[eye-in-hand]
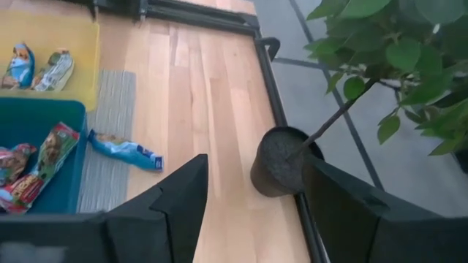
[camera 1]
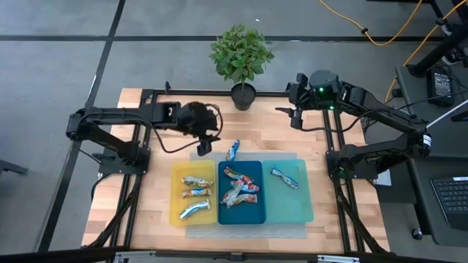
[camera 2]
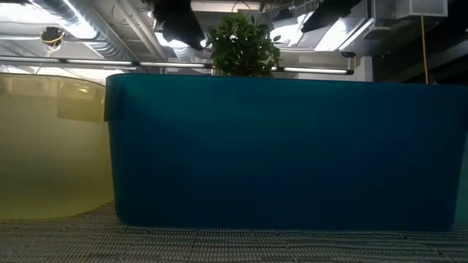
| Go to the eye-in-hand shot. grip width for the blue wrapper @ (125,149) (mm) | 34 |
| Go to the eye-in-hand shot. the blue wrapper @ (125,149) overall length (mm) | 126 |
